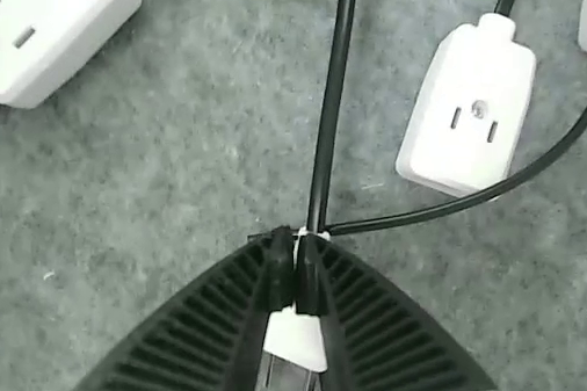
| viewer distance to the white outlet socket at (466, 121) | 15.5 cm |
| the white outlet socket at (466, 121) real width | 3.2 cm |
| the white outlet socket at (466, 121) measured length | 5.6 cm |
